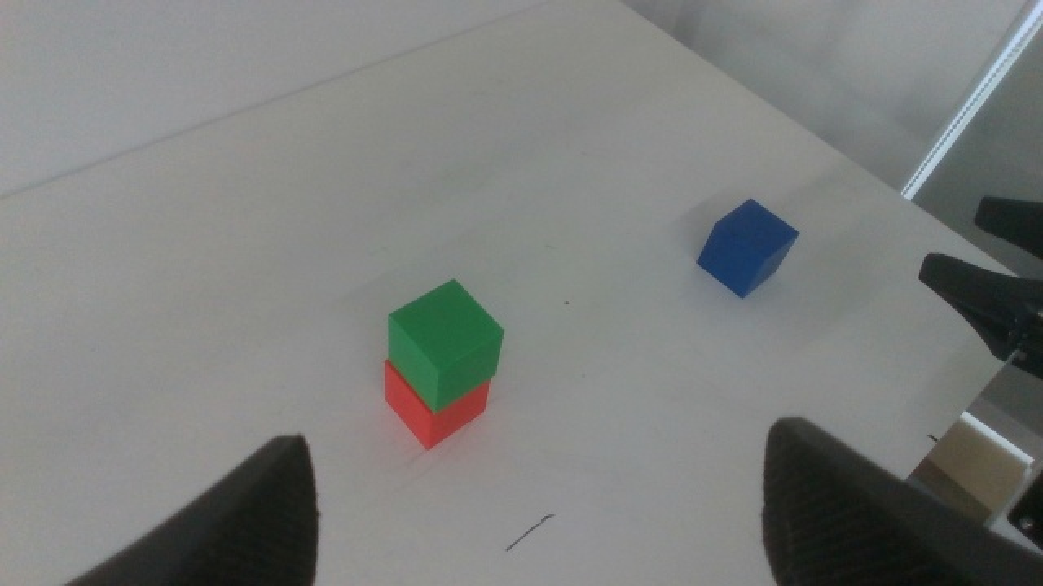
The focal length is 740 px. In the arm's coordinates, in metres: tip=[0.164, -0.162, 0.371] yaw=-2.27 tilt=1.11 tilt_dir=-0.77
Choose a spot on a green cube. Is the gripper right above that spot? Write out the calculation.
Green cube: at (444, 332)
Spot straight below the gripper: below the picture
Gap right in the picture ≈ -0.024 m
Gap up in the picture ≈ 0.218 m
Picture right, in the arm's axes = (cos(yaw), sin(yaw)) = (cos(-2.27), sin(-2.27)) = (-0.644, -0.765)
Picture up, in the arm's axes = (-sin(yaw), cos(yaw)) = (0.765, -0.644)
Move = gap right × picture right + gap up × picture up = -0.024 × (-0.644, -0.765) + 0.218 × (0.765, -0.644) = (0.182, -0.122) m
Goal = tip + move = (0.164, -0.162) + (0.182, -0.122) = (0.346, -0.284) m
Distance to move = √(0.182² + (-0.122)²) = 0.219 m
Lined up (within 0.02 m)? 0.219 ≥ 0.02, so no
